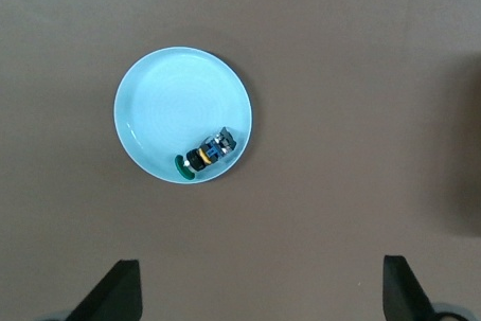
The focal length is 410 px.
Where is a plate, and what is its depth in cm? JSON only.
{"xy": [171, 102], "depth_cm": 55.6}
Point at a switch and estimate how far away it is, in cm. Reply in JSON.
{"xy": [208, 154], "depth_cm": 52.7}
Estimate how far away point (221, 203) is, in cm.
58.2
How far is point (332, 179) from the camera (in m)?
0.569
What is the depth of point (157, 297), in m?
0.611
